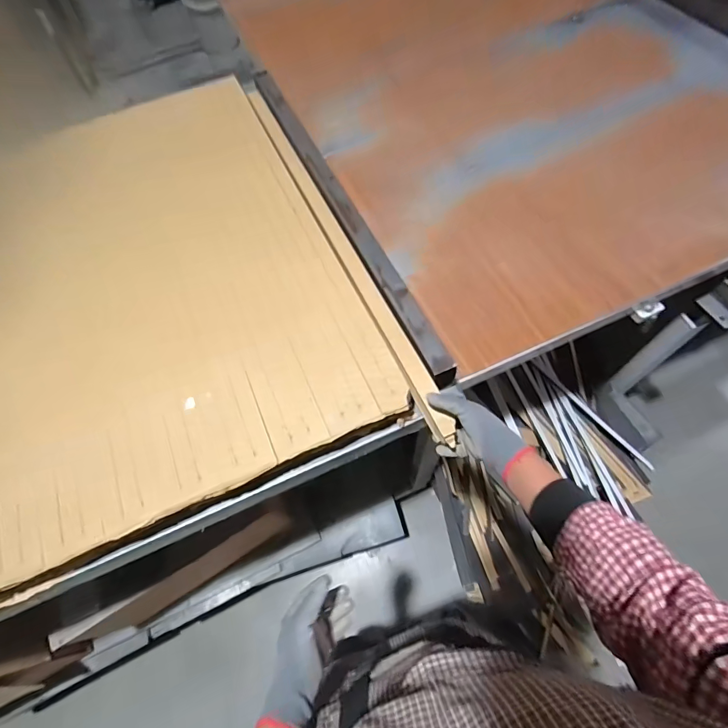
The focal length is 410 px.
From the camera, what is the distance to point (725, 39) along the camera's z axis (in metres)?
1.059

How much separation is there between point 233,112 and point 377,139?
37.4 cm

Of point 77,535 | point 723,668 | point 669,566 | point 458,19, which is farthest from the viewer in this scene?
point 458,19

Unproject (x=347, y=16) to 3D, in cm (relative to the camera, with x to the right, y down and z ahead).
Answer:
(-6.5, -139.1, 163.3)

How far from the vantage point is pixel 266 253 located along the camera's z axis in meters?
0.801

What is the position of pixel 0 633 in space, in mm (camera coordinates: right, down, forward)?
(-791, 587, 888)

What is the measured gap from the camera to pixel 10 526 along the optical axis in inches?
23.52

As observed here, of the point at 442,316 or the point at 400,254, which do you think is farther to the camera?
the point at 400,254

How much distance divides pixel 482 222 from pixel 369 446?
0.538 meters

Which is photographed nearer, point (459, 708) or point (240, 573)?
point (459, 708)

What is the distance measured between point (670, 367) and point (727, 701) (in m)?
1.637

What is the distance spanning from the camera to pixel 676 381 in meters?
1.555

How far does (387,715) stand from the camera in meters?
0.310

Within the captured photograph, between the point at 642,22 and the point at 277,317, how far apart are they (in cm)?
140.1

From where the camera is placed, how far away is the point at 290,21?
5.404ft

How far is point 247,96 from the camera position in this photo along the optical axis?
3.445ft

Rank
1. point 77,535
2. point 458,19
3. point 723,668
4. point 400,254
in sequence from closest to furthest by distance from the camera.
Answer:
point 723,668 → point 77,535 → point 400,254 → point 458,19

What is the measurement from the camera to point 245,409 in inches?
25.45

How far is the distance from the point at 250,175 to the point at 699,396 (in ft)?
5.665

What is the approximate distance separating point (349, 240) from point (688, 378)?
1492mm

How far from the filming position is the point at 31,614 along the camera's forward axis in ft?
3.092

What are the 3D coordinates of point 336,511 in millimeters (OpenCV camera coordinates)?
(-84, 452, 1253)

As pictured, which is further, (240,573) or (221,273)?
(240,573)
